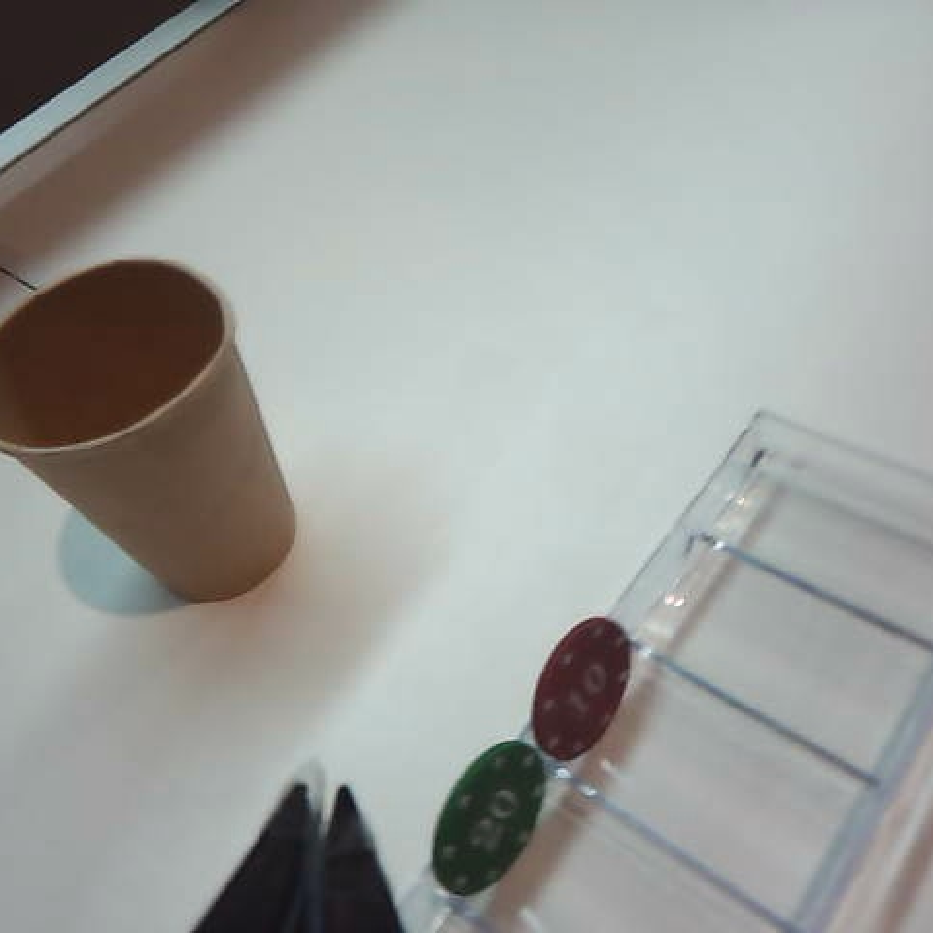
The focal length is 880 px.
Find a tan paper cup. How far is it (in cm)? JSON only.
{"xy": [144, 438], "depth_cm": 21.9}
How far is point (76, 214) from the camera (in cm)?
46.7
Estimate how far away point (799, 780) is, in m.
0.219
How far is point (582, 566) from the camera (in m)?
0.270
